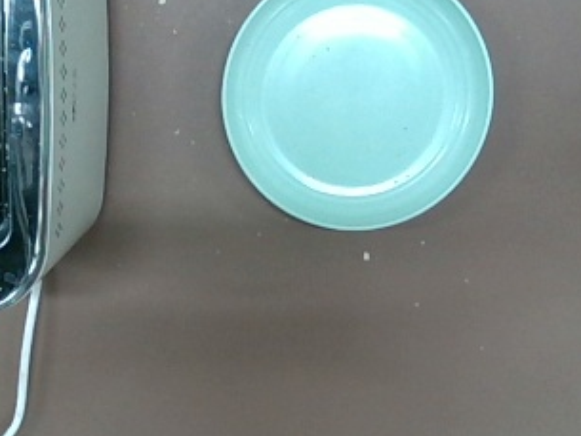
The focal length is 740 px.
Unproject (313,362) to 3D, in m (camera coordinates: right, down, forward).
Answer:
(0.018, 0.118, 0.614)

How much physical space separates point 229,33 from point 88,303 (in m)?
0.24

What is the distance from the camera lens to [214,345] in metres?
0.61

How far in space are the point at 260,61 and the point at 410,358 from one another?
10.66 inches

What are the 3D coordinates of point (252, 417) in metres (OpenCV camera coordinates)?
(-0.032, 0.166, 0.622)

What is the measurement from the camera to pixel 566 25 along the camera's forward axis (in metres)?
0.56

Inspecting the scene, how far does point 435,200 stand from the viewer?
566 mm

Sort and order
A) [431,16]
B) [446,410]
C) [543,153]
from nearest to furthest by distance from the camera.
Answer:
1. [431,16]
2. [543,153]
3. [446,410]

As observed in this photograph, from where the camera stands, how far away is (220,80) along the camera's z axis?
55.8 centimetres

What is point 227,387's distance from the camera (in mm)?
615

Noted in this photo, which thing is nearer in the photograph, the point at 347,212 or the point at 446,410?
the point at 347,212

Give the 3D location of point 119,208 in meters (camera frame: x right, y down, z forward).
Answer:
(-0.135, -0.008, 0.576)

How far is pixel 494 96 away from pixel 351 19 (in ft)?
0.41

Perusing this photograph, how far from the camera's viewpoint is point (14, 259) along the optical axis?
0.40m

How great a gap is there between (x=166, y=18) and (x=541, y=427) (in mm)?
454

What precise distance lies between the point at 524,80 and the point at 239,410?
13.75 inches

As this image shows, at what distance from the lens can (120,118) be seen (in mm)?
561

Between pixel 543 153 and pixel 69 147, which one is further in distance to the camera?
pixel 543 153

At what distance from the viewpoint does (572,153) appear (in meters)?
0.58

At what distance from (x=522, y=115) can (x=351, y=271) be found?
7.08 inches

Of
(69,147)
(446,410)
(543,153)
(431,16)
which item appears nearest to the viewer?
(69,147)

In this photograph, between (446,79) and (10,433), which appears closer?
(446,79)

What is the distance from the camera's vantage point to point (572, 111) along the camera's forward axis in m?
0.58
